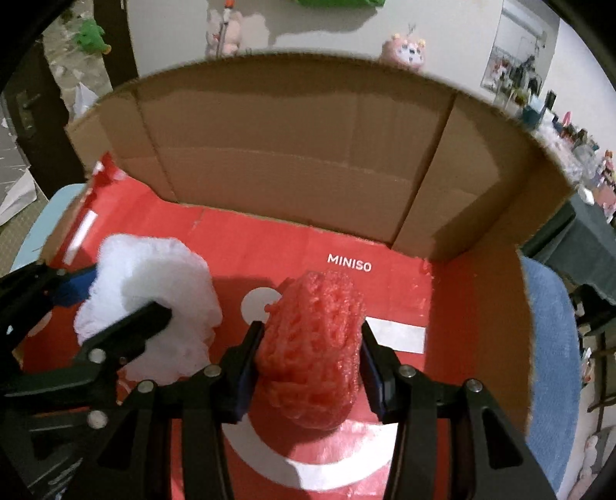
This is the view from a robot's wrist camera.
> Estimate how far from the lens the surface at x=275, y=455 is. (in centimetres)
11.1 centimeters.
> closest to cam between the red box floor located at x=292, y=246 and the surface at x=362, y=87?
The surface at x=362, y=87, by the look of it.
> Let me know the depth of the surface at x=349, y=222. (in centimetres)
The camera is 17.7 centimeters from the surface at x=349, y=222.
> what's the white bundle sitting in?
an open cardboard box
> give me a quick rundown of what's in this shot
A black gripper holds a bumpy red object over an open cardboard box with a red MINISO-printed bottom, with a white foam-net-like bundle at the left and a cluttered room behind.
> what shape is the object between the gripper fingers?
rounded, roughly egg-shaped
